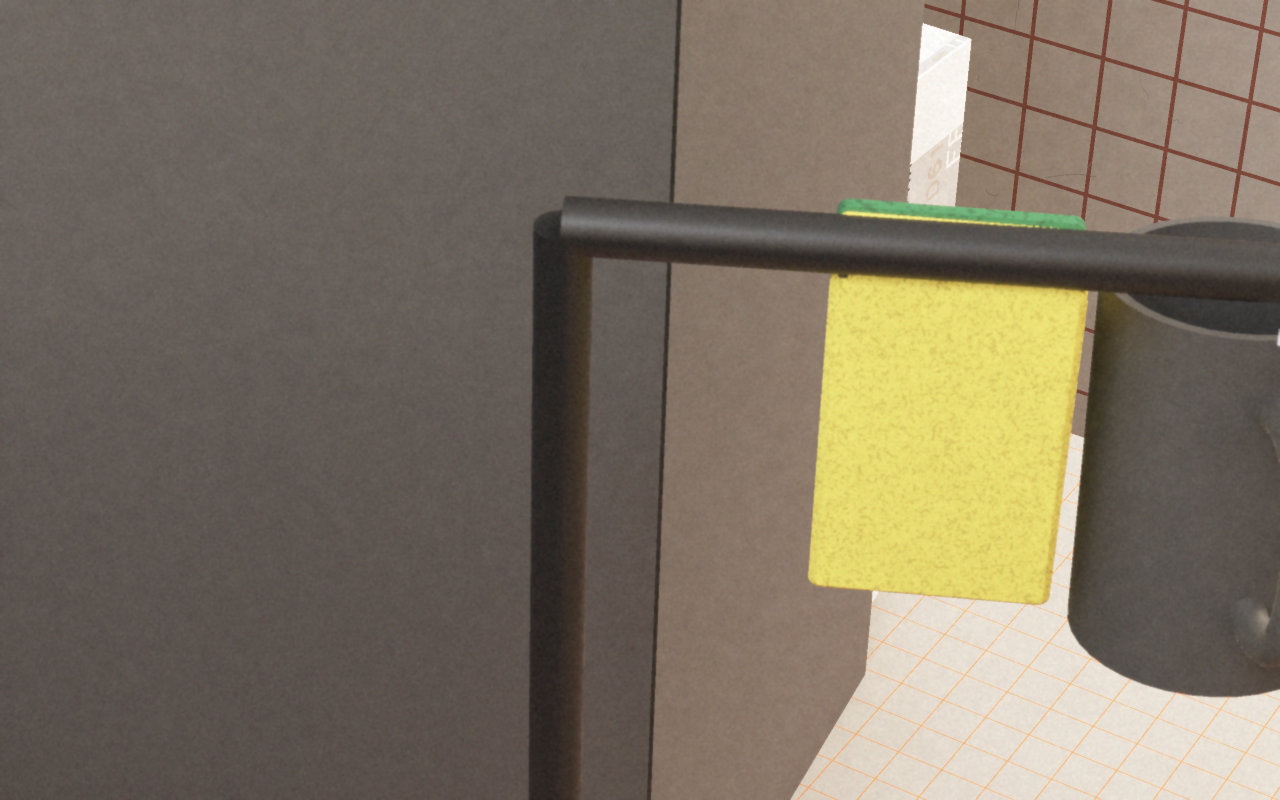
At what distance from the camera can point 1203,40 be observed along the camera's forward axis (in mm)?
1669

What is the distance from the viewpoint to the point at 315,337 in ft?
2.98

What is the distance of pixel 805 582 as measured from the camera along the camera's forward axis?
118.4cm

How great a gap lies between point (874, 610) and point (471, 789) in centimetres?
37.1

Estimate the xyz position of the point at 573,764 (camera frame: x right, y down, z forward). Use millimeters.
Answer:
(-18, 101, 847)

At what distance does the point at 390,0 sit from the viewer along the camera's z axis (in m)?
0.85

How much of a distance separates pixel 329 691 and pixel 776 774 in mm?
284

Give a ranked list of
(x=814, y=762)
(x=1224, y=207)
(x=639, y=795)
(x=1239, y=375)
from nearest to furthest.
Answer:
1. (x=1239, y=375)
2. (x=639, y=795)
3. (x=814, y=762)
4. (x=1224, y=207)

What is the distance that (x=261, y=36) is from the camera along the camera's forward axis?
0.85m

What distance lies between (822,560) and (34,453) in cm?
25.2

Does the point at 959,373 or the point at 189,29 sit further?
the point at 189,29

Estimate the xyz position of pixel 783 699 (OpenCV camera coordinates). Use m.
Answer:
(0.056, 0.118, 1.197)

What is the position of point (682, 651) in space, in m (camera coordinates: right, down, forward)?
(0.015, 0.087, 1.053)

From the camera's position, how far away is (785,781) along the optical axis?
1.23 m

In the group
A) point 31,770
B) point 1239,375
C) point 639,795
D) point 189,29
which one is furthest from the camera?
point 639,795

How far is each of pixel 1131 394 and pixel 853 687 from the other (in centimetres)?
53.7

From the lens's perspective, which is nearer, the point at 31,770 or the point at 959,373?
the point at 959,373

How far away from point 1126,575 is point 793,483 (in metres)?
0.34

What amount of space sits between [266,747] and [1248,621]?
0.35 meters

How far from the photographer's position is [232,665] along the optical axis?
97.0 cm

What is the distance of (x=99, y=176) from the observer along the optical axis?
2.826 feet

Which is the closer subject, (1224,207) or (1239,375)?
(1239,375)

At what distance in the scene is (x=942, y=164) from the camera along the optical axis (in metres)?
1.41
